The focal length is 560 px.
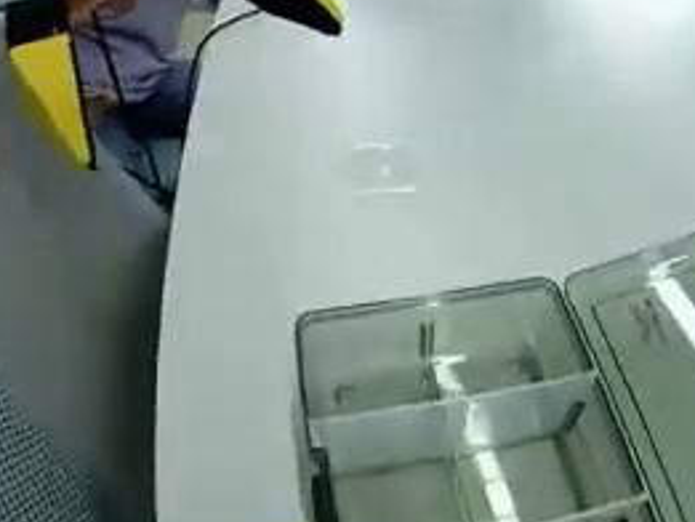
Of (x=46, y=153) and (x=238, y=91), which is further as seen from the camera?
(x=238, y=91)

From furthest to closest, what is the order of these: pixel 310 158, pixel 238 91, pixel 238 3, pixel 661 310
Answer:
pixel 238 3 > pixel 238 91 > pixel 310 158 > pixel 661 310

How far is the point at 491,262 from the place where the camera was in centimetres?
30.9

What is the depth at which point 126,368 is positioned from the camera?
0.949ft

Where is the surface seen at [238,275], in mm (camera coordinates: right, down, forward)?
(-63, 8, 318)

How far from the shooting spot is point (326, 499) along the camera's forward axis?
184 mm

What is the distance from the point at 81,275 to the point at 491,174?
261 millimetres

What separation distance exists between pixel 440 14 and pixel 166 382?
18.18 inches

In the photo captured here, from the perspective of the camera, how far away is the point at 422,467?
0.754 ft

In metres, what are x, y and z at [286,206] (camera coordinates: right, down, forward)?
(-0.039, -0.035, 0.354)

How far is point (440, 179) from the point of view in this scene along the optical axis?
360 mm

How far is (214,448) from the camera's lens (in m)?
0.25

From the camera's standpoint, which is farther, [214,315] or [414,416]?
[214,315]

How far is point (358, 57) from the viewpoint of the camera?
0.49 m

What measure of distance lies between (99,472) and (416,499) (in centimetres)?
15.5

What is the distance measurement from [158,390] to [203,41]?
1.323ft

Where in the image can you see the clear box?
[462,472]

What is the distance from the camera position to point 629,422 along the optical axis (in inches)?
7.80
